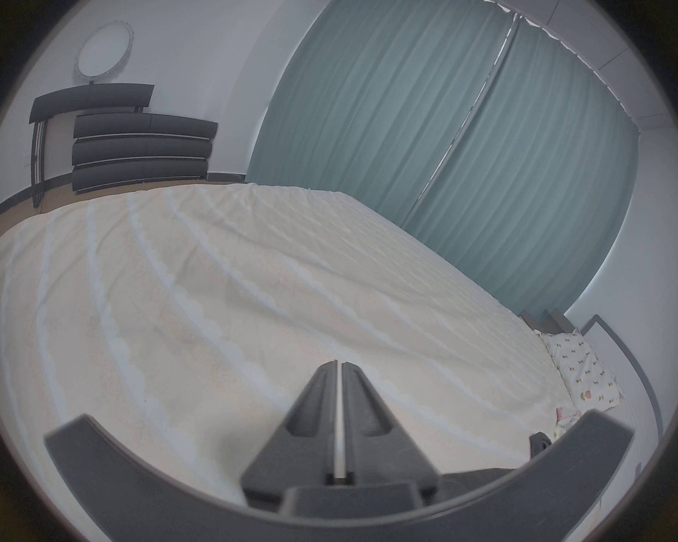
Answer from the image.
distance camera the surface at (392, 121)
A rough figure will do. Approximately 1.09 metres.
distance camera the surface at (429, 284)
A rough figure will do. Approximately 0.49 metres.
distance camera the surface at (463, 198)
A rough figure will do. Approximately 1.08 metres.
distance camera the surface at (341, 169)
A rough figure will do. Approximately 1.38 metres.
